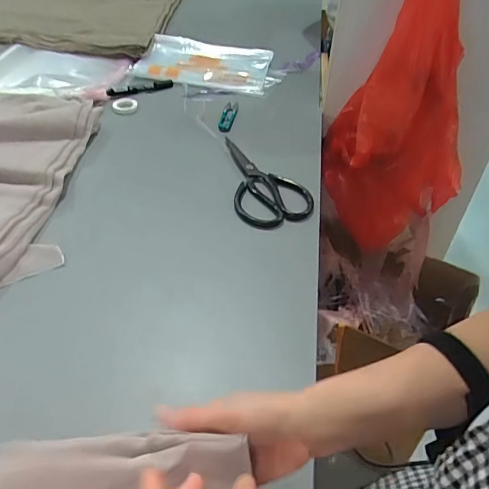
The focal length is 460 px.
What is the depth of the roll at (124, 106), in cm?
89.8
